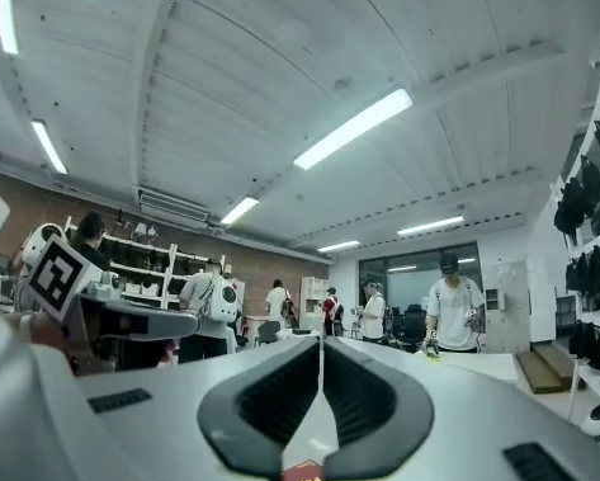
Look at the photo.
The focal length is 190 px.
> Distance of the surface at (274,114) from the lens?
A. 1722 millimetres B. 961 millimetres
A
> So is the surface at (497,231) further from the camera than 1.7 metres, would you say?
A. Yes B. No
A
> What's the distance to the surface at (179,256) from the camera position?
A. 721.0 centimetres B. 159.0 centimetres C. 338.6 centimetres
C
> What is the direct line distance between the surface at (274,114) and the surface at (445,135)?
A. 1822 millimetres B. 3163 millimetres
A
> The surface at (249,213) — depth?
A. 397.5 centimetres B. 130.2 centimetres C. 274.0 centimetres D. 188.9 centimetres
A
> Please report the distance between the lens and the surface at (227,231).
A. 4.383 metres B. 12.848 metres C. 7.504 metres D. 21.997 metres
A
